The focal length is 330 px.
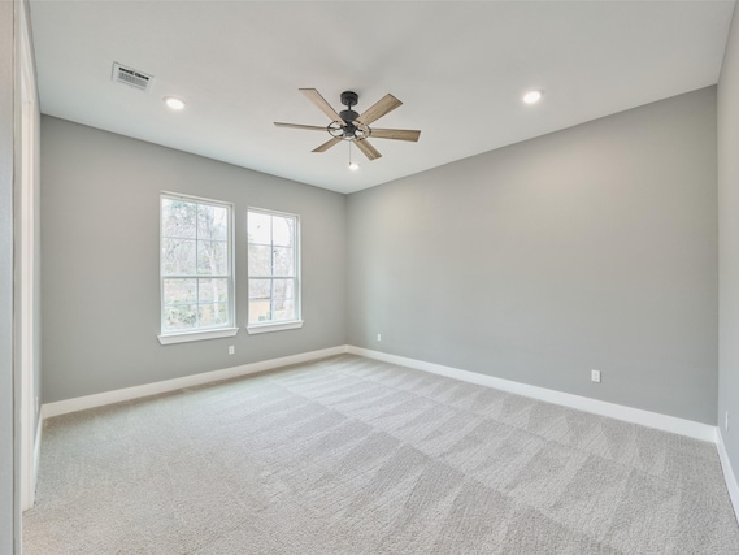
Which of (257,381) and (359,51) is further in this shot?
(257,381)

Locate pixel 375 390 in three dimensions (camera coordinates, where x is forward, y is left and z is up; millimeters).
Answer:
(3907, -76, -1333)

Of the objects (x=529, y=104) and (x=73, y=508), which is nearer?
(x=73, y=508)

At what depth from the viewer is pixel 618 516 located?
6.12 feet

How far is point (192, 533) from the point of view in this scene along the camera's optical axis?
176 centimetres

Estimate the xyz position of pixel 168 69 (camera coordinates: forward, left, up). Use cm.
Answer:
(246, 149, 154)

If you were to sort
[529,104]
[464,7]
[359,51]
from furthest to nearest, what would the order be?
1. [529,104]
2. [359,51]
3. [464,7]

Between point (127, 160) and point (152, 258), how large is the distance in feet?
3.54

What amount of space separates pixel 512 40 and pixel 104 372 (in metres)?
4.68

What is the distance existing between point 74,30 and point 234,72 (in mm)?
931

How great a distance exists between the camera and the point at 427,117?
318cm

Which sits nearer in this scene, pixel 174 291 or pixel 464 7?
pixel 464 7

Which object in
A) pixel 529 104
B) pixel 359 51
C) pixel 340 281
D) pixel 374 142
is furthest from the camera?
pixel 340 281

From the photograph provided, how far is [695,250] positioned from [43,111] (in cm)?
589

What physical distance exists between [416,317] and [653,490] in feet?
10.1

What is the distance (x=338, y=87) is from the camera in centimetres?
267

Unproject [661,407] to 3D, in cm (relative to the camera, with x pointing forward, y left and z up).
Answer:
(290, -256, -114)

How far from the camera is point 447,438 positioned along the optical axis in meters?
2.75

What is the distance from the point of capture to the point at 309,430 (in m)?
2.90

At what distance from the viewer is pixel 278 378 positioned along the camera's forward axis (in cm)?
433

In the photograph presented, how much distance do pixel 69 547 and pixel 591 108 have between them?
4.76 metres

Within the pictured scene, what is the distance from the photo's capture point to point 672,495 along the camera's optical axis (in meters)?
2.03

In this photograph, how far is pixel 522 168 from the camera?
12.3 feet
